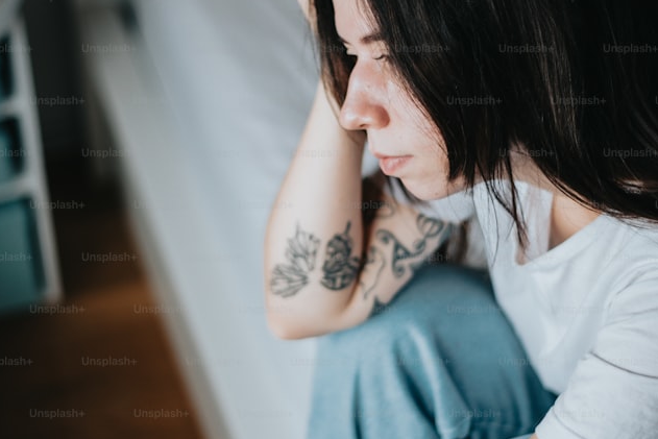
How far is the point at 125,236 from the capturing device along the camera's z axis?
5.76 feet

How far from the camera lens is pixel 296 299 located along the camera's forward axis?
91 centimetres

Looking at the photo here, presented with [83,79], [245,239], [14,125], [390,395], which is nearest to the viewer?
[390,395]

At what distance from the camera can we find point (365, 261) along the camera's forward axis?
934 millimetres

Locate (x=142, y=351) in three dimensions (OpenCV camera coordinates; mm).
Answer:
(-332, 235, 1542)

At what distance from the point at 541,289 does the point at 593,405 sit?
0.19 meters

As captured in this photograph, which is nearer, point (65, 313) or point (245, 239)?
point (245, 239)

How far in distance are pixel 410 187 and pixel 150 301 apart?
94 centimetres

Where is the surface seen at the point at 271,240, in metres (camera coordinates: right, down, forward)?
(-0.06, 0.02, 0.94)

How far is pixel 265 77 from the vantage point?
1167 millimetres

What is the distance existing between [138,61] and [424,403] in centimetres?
93

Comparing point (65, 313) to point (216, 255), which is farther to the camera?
point (65, 313)

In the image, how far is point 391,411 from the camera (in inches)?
34.6

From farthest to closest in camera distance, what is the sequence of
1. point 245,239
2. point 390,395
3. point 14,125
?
point 14,125 > point 245,239 > point 390,395

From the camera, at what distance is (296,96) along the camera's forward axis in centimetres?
115

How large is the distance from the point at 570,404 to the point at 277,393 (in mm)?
447

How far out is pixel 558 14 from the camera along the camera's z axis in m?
0.66

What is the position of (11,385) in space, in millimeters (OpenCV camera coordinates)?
(-538, 281, 1470)

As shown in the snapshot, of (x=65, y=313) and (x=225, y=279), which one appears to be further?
(x=65, y=313)

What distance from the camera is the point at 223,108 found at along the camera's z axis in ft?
3.80

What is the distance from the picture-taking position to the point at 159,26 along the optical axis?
143 cm

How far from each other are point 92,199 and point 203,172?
62cm

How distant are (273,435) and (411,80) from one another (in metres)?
0.52
